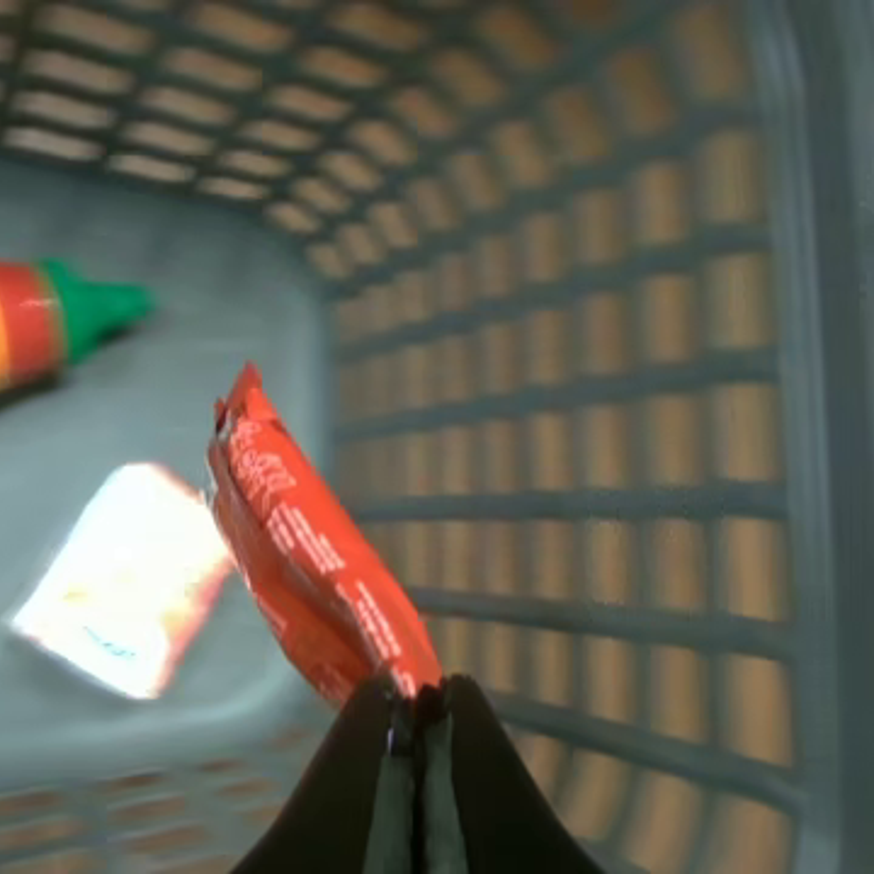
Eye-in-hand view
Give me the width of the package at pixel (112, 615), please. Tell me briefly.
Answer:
Somewhere near 62 millimetres.
